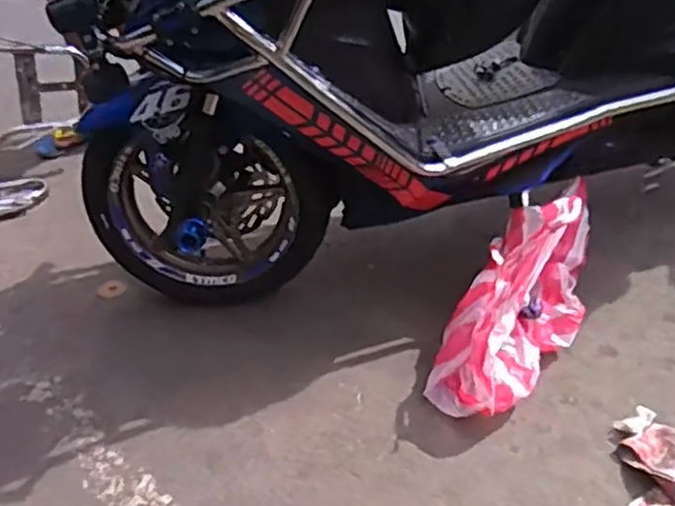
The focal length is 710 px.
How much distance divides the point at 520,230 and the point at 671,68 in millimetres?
364

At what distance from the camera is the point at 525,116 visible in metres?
1.22

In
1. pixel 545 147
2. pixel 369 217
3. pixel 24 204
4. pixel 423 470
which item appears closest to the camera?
pixel 423 470

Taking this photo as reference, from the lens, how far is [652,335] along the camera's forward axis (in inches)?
50.31

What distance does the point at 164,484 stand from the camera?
3.751ft

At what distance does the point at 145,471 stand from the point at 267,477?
208 millimetres

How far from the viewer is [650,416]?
43.72 inches

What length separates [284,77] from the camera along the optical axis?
3.315ft

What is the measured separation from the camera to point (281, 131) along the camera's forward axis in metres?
1.28

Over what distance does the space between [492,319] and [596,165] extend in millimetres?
406

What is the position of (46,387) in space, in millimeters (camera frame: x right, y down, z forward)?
(-544, 251, 1337)

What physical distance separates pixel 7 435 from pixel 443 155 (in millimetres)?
916

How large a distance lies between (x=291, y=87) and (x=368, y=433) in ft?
1.87

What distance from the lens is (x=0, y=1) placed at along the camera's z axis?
68.46 inches

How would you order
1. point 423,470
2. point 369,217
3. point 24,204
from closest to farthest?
point 423,470 → point 369,217 → point 24,204

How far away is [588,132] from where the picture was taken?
1.23 metres

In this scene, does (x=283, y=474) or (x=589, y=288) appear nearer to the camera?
(x=283, y=474)

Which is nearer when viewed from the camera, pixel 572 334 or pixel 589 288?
pixel 572 334

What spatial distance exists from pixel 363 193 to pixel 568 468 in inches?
23.64

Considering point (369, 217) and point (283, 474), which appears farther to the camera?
point (369, 217)

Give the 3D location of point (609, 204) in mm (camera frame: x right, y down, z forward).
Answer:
(611, -108, 1575)

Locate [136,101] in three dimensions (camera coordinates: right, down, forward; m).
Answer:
(-0.343, -0.260, 1.220)

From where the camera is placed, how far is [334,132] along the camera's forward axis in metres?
1.11
